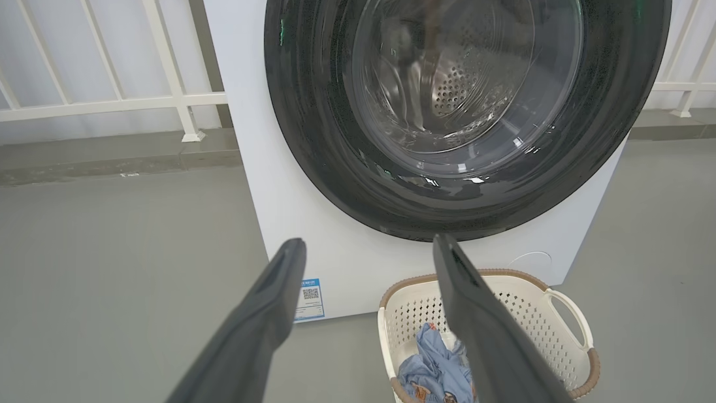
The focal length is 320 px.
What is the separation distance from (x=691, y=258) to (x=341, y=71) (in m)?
0.949

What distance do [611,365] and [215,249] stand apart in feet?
2.808

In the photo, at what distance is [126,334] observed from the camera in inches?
24.73

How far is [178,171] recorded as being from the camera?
122.5 centimetres

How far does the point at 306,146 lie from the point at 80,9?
3.716 feet

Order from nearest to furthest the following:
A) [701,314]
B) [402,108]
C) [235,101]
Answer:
[235,101]
[402,108]
[701,314]

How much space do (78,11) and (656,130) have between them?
221.1 cm

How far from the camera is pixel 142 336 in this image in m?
0.623

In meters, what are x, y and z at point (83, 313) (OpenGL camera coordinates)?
(-0.557, -0.229, -0.675)

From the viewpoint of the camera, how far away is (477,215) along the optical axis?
1.546 feet

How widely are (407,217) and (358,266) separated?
0.137 m

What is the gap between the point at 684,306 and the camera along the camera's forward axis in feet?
1.983

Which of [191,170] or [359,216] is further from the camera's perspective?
[191,170]

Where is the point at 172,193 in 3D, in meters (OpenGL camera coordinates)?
(-0.605, 0.027, -1.081)

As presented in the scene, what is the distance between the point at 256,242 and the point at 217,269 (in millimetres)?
108

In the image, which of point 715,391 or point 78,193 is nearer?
point 715,391

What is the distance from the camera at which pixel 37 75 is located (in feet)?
3.511

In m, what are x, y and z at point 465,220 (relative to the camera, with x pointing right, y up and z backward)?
(0.159, -0.029, -0.475)

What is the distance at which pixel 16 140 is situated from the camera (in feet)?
4.172

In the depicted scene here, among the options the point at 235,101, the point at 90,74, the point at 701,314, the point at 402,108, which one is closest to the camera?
the point at 235,101

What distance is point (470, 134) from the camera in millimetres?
481

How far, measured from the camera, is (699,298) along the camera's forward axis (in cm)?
61.8
